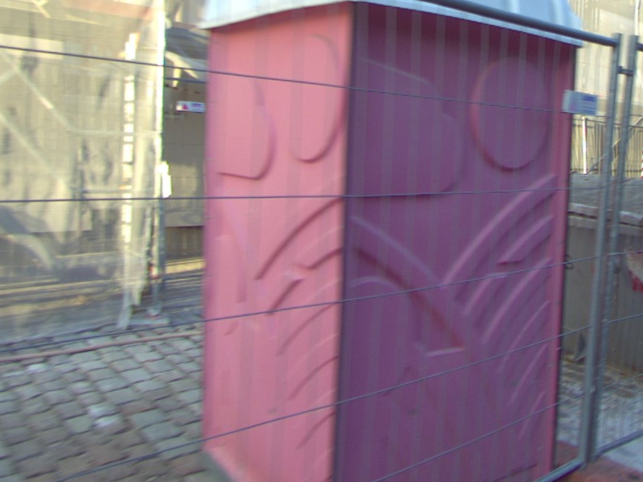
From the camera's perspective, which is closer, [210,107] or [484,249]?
[210,107]

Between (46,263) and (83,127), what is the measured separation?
996mm

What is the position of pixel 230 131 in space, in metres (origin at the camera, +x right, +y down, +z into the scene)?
(-0.39, -0.46, 2.91)

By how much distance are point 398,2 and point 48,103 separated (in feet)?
12.2

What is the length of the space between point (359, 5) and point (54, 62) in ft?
13.1

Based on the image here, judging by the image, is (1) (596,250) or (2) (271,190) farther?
(1) (596,250)

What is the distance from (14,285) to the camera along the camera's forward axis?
6.52 meters

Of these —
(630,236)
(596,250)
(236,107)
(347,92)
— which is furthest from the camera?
(596,250)

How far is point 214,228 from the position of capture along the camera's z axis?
10.1ft

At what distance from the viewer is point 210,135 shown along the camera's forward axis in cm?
302

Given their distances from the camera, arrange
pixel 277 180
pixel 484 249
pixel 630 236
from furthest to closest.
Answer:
pixel 484 249 → pixel 630 236 → pixel 277 180

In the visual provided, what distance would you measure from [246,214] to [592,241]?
249cm

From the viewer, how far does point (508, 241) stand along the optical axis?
4924 mm

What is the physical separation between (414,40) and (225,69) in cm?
100

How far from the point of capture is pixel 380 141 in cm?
217

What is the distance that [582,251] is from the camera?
4308 millimetres

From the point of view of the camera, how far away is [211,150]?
301 cm

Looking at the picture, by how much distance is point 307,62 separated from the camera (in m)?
1.54

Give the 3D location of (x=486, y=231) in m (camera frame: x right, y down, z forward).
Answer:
(1.30, -0.07, 5.08)

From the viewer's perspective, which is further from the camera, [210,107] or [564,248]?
[564,248]

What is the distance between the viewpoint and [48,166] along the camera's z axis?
5.10 metres

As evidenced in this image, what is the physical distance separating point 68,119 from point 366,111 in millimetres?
3702

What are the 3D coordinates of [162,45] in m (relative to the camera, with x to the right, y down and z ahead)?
(-0.32, -0.38, 1.35)
